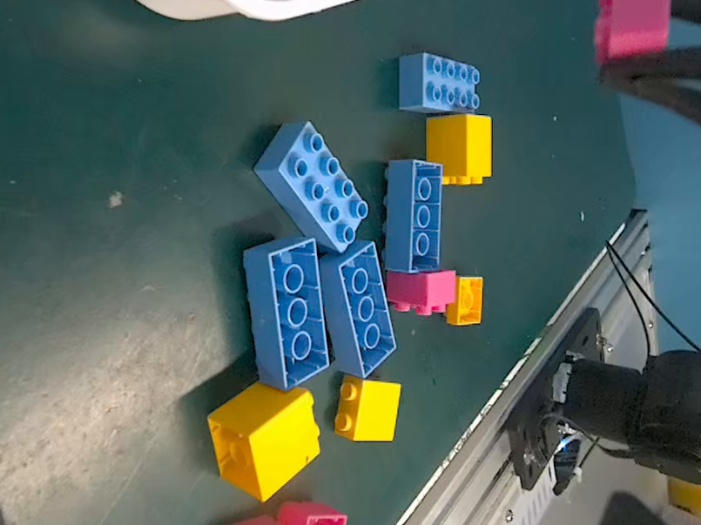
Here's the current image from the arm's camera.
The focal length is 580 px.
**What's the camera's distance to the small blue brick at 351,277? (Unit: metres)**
The camera is 0.313m from the small blue brick at 351,277.

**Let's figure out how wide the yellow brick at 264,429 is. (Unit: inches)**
It's about 2.0in across.

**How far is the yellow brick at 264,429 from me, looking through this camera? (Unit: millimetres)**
The camera is 258mm from the yellow brick at 264,429.

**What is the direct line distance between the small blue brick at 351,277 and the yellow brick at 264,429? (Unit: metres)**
My estimate is 0.088m.

